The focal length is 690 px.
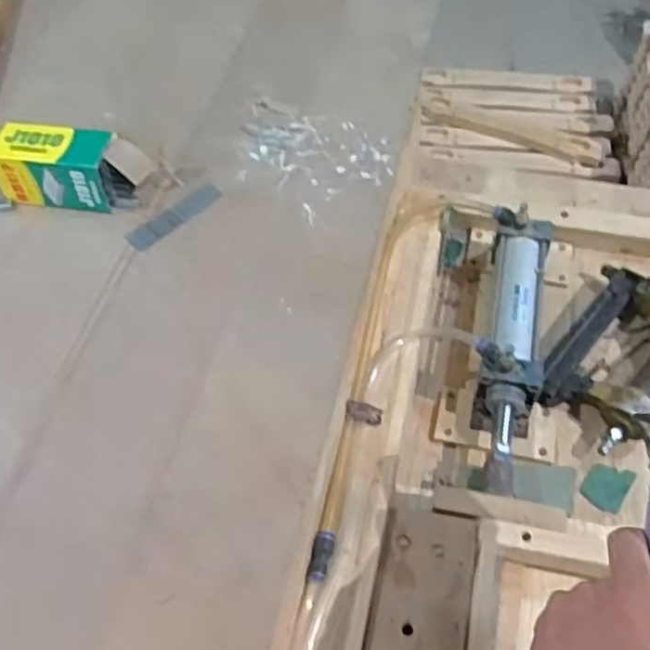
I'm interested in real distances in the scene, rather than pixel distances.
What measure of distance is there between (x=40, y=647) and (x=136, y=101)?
58.3cm

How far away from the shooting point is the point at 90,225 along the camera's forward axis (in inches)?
27.99

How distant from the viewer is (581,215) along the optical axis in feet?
2.78

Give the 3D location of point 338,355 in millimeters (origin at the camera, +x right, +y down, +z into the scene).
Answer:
(12, 27, 614)

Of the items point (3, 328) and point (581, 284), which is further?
point (581, 284)

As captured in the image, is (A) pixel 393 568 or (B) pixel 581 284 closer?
(A) pixel 393 568

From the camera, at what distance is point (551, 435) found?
0.71 m

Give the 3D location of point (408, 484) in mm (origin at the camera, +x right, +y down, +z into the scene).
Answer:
(84, 160, 693)

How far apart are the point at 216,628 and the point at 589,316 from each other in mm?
516

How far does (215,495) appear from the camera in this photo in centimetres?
53.7

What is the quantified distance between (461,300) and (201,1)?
517 mm

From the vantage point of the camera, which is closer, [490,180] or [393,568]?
[393,568]

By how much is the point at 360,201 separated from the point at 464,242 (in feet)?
0.68

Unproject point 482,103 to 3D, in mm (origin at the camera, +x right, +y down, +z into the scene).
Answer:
(405, -570, 1757)

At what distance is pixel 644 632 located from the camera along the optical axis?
0.36m

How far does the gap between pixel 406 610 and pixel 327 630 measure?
69mm

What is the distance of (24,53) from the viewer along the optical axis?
88.3 centimetres

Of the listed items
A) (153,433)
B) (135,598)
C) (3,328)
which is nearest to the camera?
(135,598)

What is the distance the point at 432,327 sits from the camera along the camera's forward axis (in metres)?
0.80

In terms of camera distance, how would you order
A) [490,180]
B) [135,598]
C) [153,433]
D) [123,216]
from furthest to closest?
[490,180] > [123,216] > [153,433] > [135,598]

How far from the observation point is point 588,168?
5.407ft

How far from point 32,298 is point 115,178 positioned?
0.15 meters

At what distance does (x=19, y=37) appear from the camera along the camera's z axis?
89.5cm
